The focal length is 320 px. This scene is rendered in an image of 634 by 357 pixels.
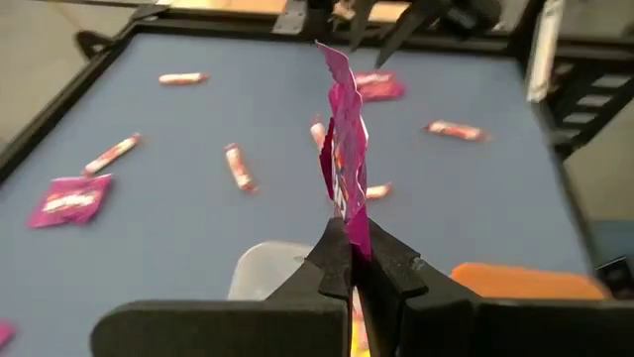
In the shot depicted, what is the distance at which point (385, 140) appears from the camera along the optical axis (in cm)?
46.0

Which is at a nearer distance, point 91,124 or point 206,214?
point 206,214

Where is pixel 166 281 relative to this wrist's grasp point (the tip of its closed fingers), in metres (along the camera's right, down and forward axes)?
(-0.174, 0.088, 0.234)

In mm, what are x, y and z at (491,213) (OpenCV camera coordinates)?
(210, 39, 388)

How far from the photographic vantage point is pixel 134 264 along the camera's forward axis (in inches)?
13.94

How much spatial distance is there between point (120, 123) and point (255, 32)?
294 millimetres

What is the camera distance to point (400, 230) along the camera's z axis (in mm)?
377

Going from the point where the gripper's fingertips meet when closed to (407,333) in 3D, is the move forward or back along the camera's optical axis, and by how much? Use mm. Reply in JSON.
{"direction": "back", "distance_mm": 54}

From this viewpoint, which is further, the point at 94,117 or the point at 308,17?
the point at 308,17

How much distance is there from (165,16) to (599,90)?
84.6 centimetres

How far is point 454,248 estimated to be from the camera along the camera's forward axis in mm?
363

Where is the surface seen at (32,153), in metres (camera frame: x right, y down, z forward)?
(-0.408, -0.040, 0.451)

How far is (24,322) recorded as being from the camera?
319mm

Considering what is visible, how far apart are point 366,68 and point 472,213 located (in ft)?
1.017

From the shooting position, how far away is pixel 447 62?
57.2 centimetres

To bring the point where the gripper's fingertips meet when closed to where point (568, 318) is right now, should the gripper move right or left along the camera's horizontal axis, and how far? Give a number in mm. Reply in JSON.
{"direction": "right", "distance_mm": 17}

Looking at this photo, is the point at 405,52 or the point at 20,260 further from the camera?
the point at 405,52

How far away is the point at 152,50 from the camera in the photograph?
599 mm

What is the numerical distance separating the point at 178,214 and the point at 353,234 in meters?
0.354

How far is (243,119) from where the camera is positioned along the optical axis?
1.598 ft

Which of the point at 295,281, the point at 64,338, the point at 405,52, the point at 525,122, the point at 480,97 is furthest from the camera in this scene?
the point at 405,52

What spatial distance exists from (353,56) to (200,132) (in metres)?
0.304

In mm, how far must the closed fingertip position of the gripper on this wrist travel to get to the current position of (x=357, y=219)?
24

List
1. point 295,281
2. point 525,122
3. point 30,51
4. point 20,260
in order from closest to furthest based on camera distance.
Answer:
point 295,281 → point 20,260 → point 525,122 → point 30,51

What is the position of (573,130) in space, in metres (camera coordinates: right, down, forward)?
(0.522, -0.105, 0.654)

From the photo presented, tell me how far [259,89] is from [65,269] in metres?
0.354

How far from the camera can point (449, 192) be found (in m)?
0.407
